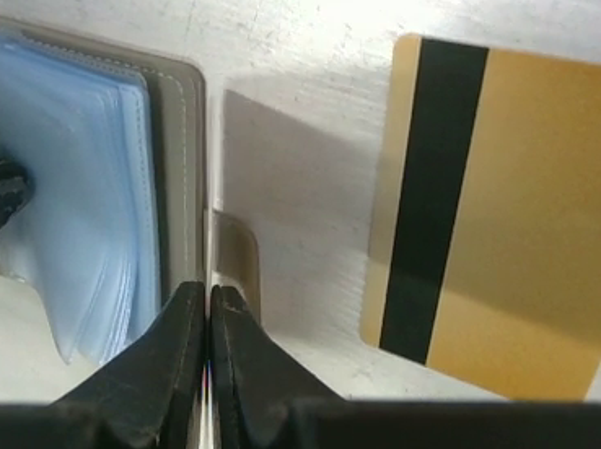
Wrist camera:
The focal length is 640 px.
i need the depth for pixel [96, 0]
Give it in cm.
15.6 cm
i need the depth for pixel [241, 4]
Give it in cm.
13.9 cm
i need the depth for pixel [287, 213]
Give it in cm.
16.6 cm
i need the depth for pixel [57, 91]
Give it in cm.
16.4 cm
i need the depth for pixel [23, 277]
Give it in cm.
23.1 cm
